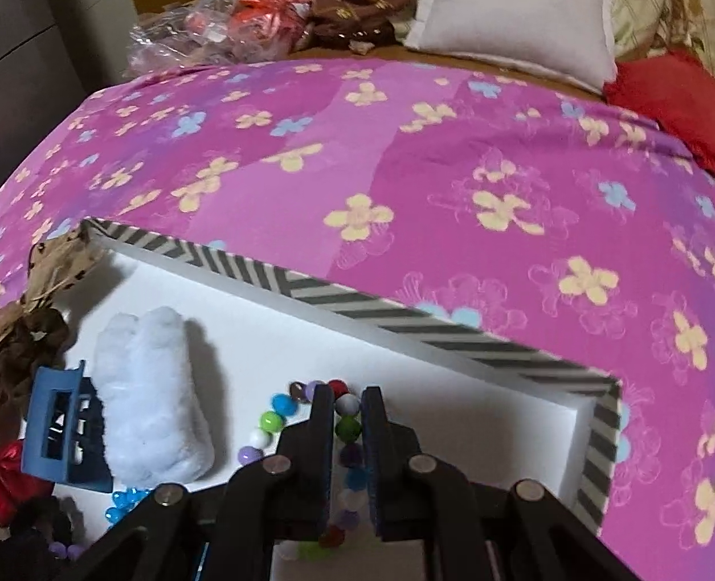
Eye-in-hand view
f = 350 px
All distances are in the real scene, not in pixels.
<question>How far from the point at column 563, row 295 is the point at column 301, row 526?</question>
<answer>The point at column 301, row 526 and the point at column 563, row 295 are 0.17 metres apart.</answer>
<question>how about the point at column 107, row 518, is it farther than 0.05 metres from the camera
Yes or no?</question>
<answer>yes</answer>
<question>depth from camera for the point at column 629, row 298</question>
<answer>The depth of the point at column 629, row 298 is 0.17 metres.</answer>
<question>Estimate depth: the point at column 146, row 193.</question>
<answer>Along the camera's viewing axis, the point at column 146, row 193 is 0.27 metres out.</answer>
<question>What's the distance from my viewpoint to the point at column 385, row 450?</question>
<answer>Relative to the camera, the point at column 385, row 450 sits at a depth of 0.08 metres.</answer>
